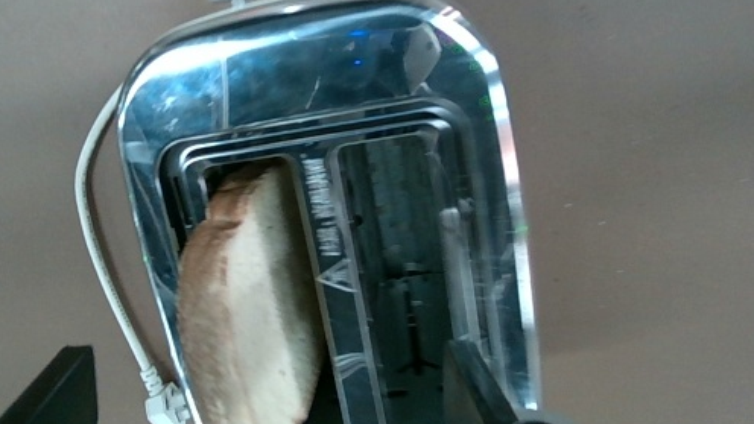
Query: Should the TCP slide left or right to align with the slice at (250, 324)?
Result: I'd say left.
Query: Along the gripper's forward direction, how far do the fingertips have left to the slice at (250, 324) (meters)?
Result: I'd say 0.045 m.
